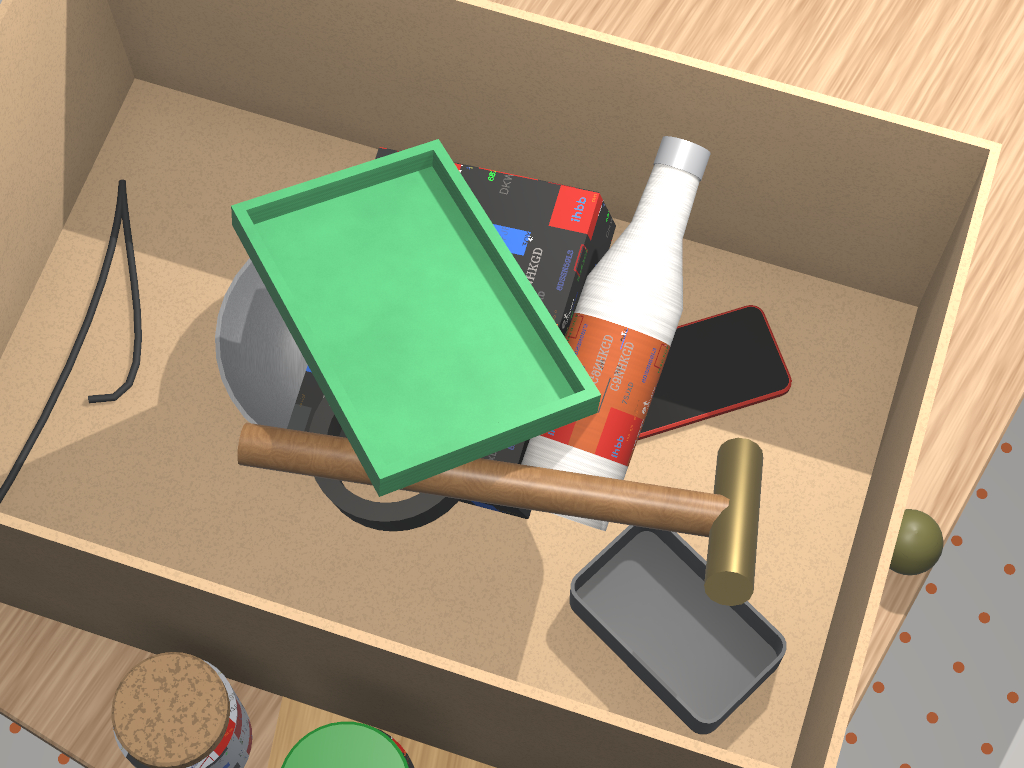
What's the distance from my viewpoint to the tray at pixel (x=675, y=626)? [meters]
approximately 1.21 m
Tell me the distance from the viewpoint to the hammer at pixel (x=566, y=495). [meters]
approximately 1.05 m
Which is farther away in this picture, the spot at (x=258, y=361) or the bottle at pixel (x=628, y=323)?
the spot at (x=258, y=361)
